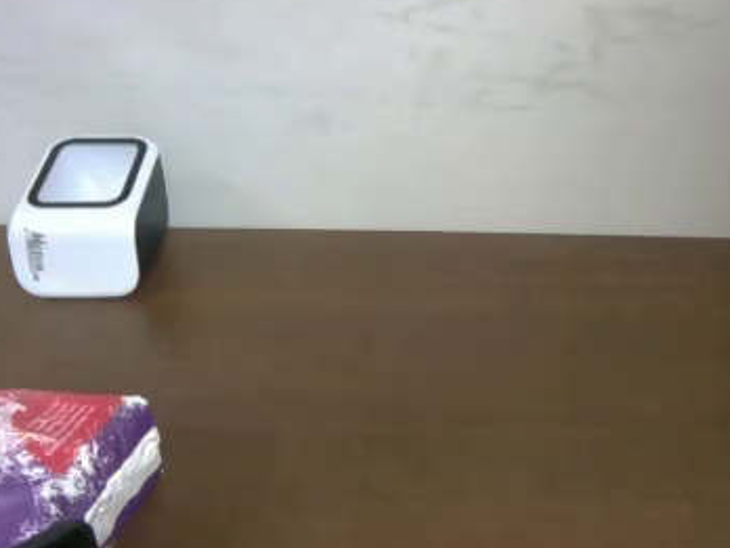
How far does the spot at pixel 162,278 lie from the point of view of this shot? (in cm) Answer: 56.4 cm
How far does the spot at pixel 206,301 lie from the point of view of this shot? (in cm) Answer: 52.6 cm
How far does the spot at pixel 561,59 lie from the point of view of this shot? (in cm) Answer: 56.1 cm
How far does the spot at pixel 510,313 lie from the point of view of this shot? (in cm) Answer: 49.5 cm
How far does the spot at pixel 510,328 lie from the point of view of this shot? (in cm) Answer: 47.7 cm
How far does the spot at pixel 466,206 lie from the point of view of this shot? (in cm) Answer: 62.2 cm
